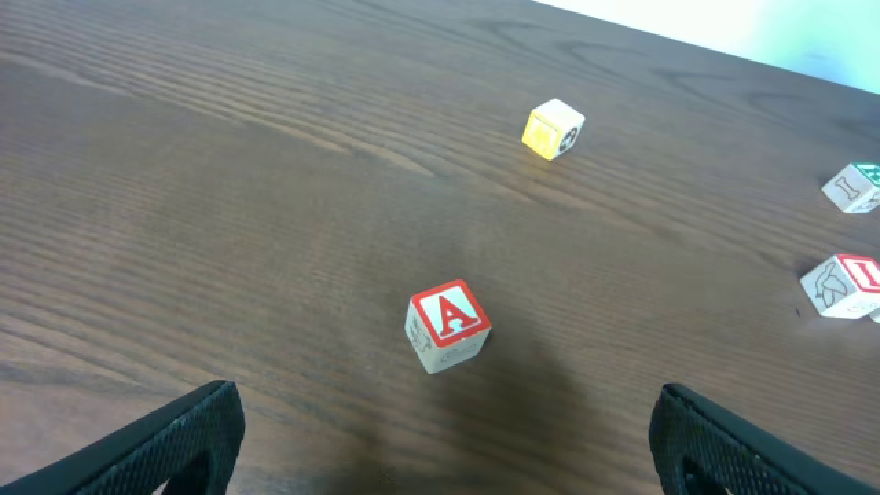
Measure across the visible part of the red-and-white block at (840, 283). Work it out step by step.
Physical size ≈ 4.1 cm
Edges: (840, 255), (840, 316)
Size in pixels = 316 − 255 = 61 px
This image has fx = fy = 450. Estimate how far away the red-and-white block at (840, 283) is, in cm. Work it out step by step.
Depth = focal length × physical size ÷ size in pixels = 450 × 4.1 ÷ 61 = 30.2 cm
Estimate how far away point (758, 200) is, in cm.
36.0
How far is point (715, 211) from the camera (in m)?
0.341
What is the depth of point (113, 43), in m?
0.343
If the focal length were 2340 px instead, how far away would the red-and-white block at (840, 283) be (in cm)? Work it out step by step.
Depth = focal length × physical size ÷ size in pixels = 2340 × 4.1 ÷ 61 = 157.3 cm
